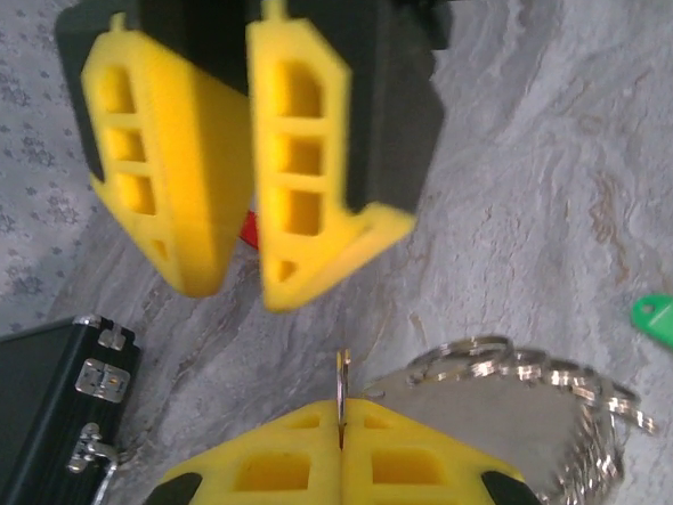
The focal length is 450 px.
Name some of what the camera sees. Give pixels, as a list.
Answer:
- keyring (533, 379)

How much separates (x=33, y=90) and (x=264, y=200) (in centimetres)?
72.1

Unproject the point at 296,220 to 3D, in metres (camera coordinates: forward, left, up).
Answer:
(0.096, 0.009, 0.007)

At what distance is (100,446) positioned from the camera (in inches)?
13.30

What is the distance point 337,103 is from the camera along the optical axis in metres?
0.078

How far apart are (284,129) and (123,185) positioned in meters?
0.048

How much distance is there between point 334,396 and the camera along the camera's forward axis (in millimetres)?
286

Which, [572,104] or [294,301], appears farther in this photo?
[572,104]

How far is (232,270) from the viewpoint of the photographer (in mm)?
411

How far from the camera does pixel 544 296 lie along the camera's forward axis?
0.250 metres

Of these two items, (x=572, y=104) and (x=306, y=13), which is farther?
(x=572, y=104)

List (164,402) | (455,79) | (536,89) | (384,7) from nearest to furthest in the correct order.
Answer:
(384,7), (536,89), (164,402), (455,79)

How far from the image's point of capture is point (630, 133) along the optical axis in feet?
0.904

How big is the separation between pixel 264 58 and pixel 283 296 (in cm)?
4.8

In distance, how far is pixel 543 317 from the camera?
0.803 feet

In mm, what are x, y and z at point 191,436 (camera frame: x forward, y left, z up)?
(331, 109, -138)

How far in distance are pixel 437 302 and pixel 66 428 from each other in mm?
289

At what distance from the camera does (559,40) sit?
13.72 inches
